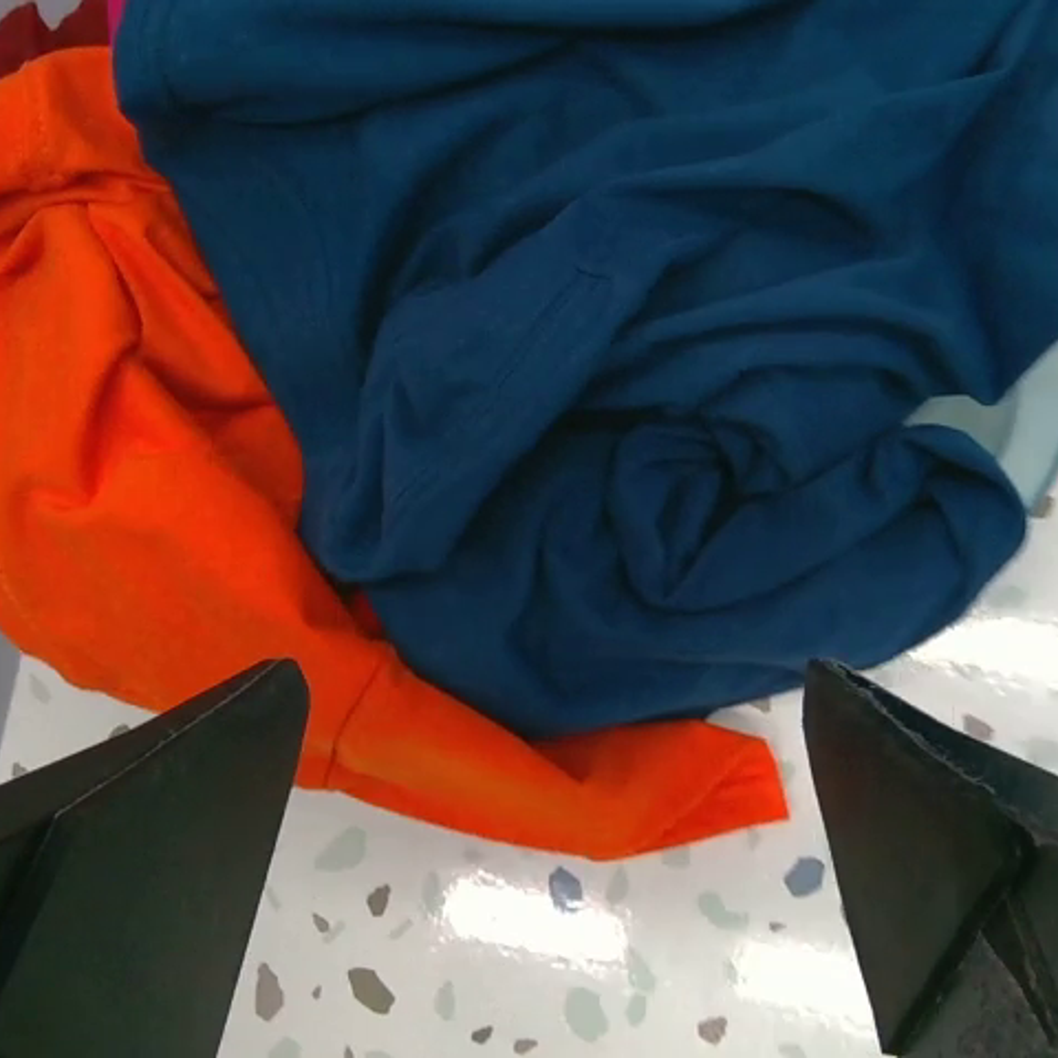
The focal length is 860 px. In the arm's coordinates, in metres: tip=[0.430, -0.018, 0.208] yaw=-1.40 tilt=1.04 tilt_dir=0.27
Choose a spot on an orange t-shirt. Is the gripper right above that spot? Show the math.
Orange t-shirt: at (111, 450)
Spot straight below the gripper: (625, 689)
Error right in the image: about -0.145 m
Error up in the image: about 0.067 m
Image right, in the arm's axes = (cos(yaw), sin(yaw)) = (cos(-1.40), sin(-1.40)) = (0.170, -0.985)
Image up, in the arm's axes = (-sin(yaw), cos(yaw)) = (0.985, 0.170)
Move = error right * image right + error up * image up = -0.145 * (0.170, -0.985) + 0.067 * (0.985, 0.170) = (0.041, 0.154) m
Target = tip + move = (0.430, -0.018) + (0.041, 0.154) = (0.471, 0.136) m
Length of the move = sqrt(0.041^2 + 0.154^2) = 0.159 m
Lined up (within 0.02 m)? 0.159 >= 0.02, so no
